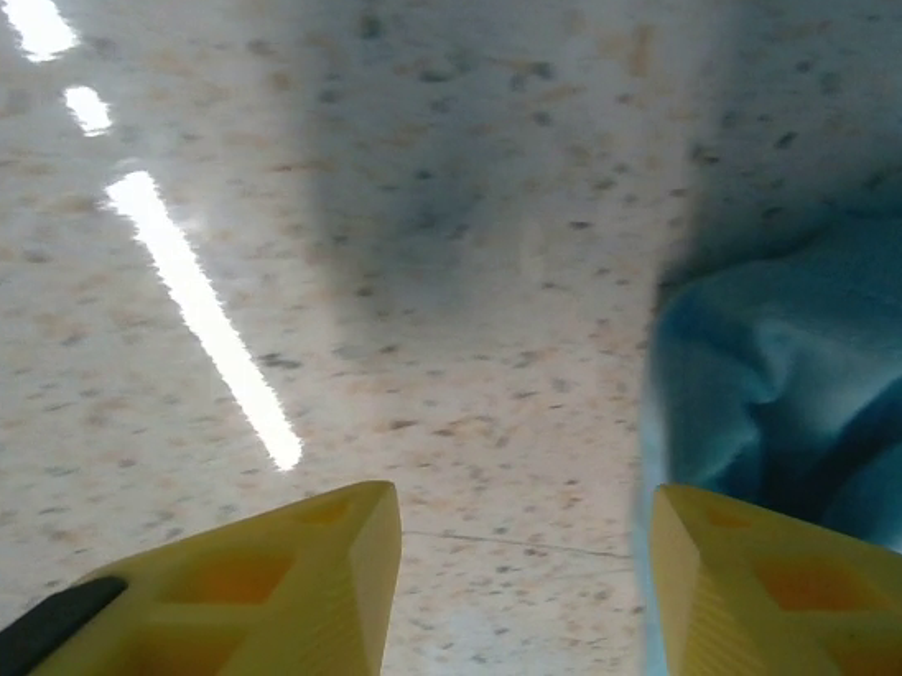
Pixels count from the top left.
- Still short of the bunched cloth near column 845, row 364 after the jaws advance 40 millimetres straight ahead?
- Nope
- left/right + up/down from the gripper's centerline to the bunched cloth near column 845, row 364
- Go 51 millimetres right and 15 millimetres up.
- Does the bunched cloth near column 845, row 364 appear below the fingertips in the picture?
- Nope.
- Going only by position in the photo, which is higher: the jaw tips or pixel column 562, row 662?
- The jaw tips are higher in the photo.
